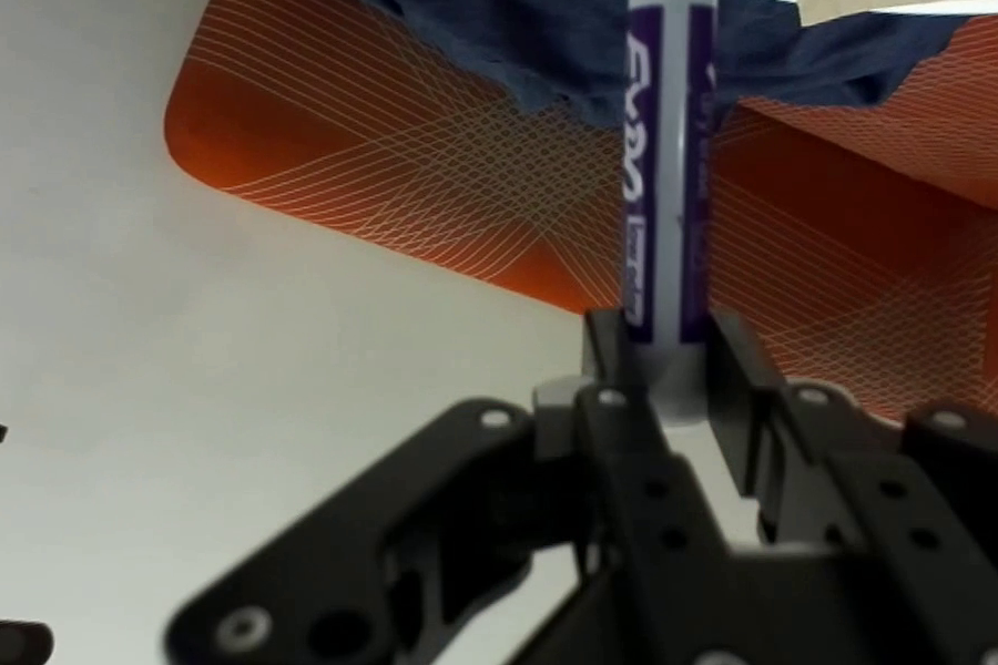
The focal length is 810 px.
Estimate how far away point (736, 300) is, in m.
1.16
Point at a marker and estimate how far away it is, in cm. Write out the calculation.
Position in the image: (670, 171)
Edge pixels: (624, 117), (710, 120)
Apparent size = √((710 - 624)² + (120 - 117)²) = 86 px
Physical size ≈ 1.7 cm
Distance from the camera = focal length · physical size / apparent size = 810 · 1.7 / 86 = 16.0 cm
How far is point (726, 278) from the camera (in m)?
1.16
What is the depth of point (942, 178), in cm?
119.0
